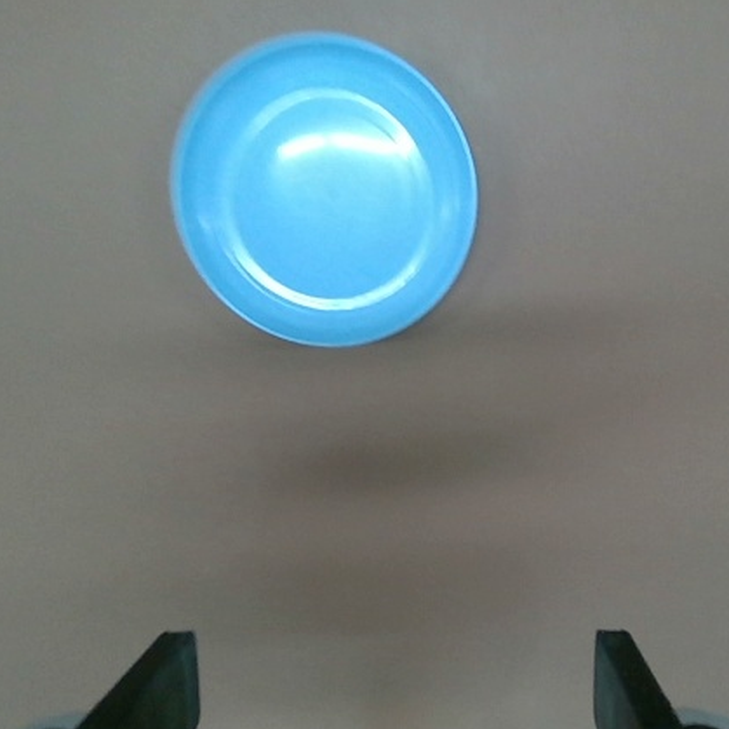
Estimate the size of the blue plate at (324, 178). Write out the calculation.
True size ≈ 19.9 cm
Opposite edges: (323, 33), (323, 345)
Apparent size = 345 - 33 = 312 px
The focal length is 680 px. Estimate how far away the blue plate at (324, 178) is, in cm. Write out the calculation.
Distance from the camera = focal length × true size / apparent size = 680 × 19.9 / 312 = 43.4 cm
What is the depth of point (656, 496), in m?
0.542
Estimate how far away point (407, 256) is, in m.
0.472
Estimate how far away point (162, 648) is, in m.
0.138
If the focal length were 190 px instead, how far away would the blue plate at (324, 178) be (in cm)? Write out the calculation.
Distance from the camera = focal length × true size / apparent size = 190 × 19.9 / 312 = 12.1 cm
